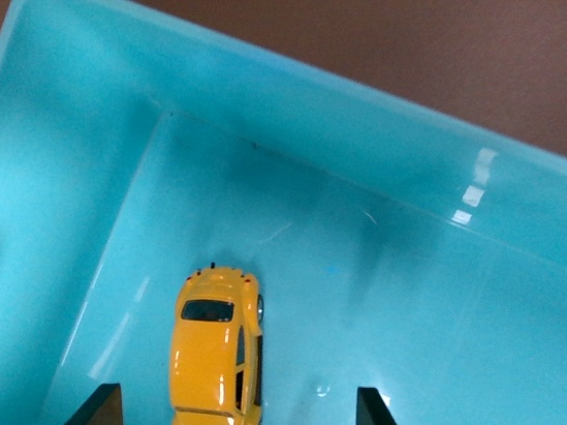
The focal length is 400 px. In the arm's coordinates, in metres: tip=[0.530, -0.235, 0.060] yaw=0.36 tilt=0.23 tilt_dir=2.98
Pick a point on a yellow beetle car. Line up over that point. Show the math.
Yellow beetle car: pixel (217, 364)
Where the gripper would land: (270, 355)
Offset right in the picture ≈ -0.020 m
Offset up in the picture ≈ 0.004 m
Picture right, in the arm's axes = (cos(yaw), sin(yaw)) = (cos(0.36), sin(0.36)) = (0.936, 0.352)
Picture up, in the arm's axes = (-sin(yaw), cos(yaw)) = (-0.352, 0.936)
Move = offset right × picture right + offset up × picture up = -0.020 × (0.936, 0.352) + 0.004 × (-0.352, 0.936) = (-0.020, -0.003) m
Goal = tip + move = (0.530, -0.235) + (-0.020, -0.003) = (0.510, -0.238) m
Distance to move = √((-0.020)² + (-0.003)²) = 0.02022 m
Lined up to begin with (within 0.02 m)? 0.02022 ≥ 0.02, so no
